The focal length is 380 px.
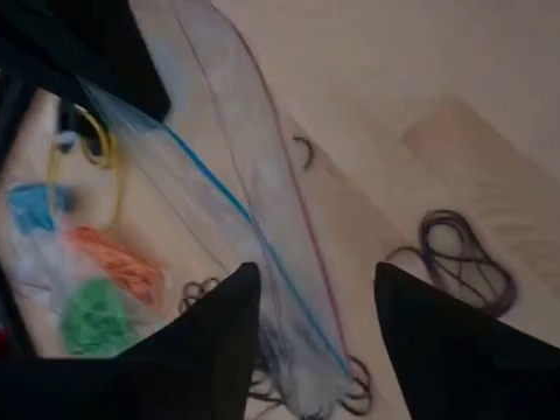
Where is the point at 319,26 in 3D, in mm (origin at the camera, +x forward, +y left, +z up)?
(284, -30, 138)

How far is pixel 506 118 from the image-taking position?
0.22m

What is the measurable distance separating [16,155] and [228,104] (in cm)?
38.2

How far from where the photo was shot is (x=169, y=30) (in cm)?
37.0

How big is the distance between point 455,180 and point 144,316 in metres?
0.30

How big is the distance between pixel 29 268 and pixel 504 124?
0.56 m

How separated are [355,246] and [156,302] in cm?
21.4

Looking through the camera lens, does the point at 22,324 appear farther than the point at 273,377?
Yes

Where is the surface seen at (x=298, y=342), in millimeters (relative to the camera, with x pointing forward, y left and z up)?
(294, -14, -104)

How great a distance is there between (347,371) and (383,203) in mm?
125

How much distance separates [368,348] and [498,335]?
0.707 ft

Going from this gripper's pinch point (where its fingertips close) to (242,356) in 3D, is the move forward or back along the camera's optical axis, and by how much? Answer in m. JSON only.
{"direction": "back", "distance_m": 0.028}

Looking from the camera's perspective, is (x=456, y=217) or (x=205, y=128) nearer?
(x=456, y=217)

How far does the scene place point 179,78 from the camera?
1.192ft

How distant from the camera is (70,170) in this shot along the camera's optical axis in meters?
0.46

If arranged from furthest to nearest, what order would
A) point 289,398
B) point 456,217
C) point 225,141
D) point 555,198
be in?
point 225,141
point 289,398
point 456,217
point 555,198

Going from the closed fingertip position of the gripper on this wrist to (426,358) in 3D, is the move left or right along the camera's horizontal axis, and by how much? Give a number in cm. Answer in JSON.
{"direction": "right", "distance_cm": 1.7}

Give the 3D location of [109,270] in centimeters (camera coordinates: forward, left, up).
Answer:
(37.0, 16.6, -5.9)

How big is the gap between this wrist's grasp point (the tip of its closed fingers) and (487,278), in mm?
163

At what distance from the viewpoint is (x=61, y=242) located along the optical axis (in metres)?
0.39

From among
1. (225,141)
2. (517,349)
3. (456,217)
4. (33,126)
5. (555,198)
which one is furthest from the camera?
(33,126)

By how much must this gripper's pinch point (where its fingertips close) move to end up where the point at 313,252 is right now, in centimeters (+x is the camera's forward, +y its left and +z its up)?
(17.8, -1.3, -1.2)

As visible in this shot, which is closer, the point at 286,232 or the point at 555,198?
the point at 555,198

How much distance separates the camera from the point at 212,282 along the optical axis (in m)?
0.34

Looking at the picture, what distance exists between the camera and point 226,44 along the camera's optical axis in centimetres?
33.1

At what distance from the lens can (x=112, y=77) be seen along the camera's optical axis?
0.325 feet

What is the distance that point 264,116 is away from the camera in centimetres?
31.1
